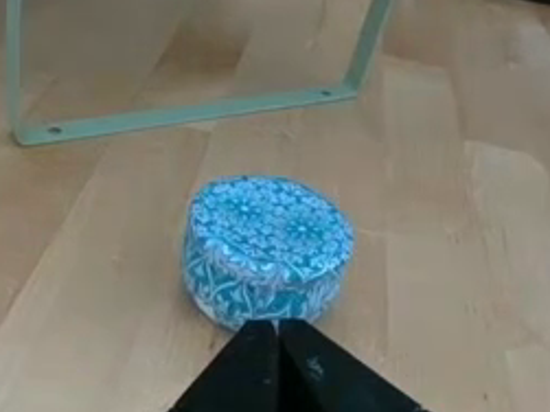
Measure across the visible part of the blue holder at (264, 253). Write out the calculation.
Physical span ≈ 6.1 cm
Edge pixels: (182, 253), (351, 253)
Span in the image = 351 - 182 = 169 px
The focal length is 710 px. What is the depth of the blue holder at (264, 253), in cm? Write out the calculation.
Distance = focal length * physical span / span in the image = 710 * 6.1 / 169 = 25.6 cm
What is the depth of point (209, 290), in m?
0.256
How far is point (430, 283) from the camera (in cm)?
30.8
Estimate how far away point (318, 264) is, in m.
0.248
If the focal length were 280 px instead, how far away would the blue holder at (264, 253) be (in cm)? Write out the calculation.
Distance = focal length * physical span / span in the image = 280 * 6.1 / 169 = 10.1 cm
